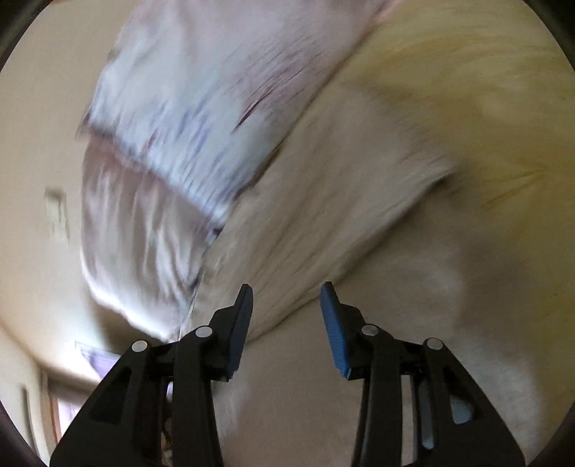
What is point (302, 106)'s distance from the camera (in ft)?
0.687

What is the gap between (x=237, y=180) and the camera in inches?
10.69

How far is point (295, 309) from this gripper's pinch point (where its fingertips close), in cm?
5.7

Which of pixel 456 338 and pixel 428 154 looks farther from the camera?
pixel 428 154

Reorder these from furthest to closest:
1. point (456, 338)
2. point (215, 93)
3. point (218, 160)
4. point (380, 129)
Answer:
point (218, 160) > point (215, 93) > point (380, 129) > point (456, 338)

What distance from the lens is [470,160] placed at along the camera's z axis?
9.6cm

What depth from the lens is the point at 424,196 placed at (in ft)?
0.407

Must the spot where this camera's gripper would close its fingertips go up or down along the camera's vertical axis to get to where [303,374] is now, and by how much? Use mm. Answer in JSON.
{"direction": "down", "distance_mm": 77}

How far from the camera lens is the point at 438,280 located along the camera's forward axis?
0.104 meters

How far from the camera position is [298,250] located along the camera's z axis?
193 mm

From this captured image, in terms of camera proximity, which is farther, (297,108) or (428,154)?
(297,108)

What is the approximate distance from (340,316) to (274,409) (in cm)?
15.3

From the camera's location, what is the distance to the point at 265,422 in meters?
0.162

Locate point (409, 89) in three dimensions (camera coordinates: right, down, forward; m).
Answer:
(0.105, -0.124, 0.138)

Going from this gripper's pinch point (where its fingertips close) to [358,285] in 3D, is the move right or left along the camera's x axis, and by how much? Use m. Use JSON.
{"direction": "right", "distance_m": 0.050}

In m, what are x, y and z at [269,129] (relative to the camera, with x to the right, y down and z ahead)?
(-0.020, -0.117, 0.226)

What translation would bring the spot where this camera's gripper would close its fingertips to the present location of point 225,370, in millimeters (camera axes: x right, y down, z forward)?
(-23, 12, -64)

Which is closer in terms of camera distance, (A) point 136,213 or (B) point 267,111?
(B) point 267,111

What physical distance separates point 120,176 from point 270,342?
371 millimetres

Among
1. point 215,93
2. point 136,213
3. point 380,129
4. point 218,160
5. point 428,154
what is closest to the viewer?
point 428,154

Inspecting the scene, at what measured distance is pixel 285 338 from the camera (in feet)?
0.578

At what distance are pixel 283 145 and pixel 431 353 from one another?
0.241 m

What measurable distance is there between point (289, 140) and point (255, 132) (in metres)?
0.040

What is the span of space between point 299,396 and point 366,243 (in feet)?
0.451

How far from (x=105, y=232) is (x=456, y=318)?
1.678ft

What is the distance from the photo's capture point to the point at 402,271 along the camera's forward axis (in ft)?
0.411

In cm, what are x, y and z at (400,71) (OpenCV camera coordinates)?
(10.7, -15.5, 14.6)
